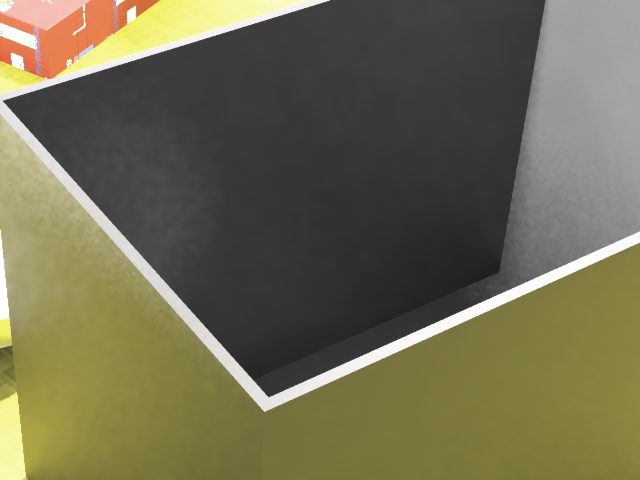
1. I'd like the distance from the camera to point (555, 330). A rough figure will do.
I'd say 543 mm.
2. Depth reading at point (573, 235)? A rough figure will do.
Maybe 794 mm.
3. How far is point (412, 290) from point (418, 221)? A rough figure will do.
Around 49 mm.
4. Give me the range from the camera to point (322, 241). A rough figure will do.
Roughly 754 mm.
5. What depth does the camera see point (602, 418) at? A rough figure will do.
The depth is 603 mm.
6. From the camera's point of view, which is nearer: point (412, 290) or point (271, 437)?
It looks like point (271, 437) is nearer.
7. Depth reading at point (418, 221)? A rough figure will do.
Looks like 792 mm.
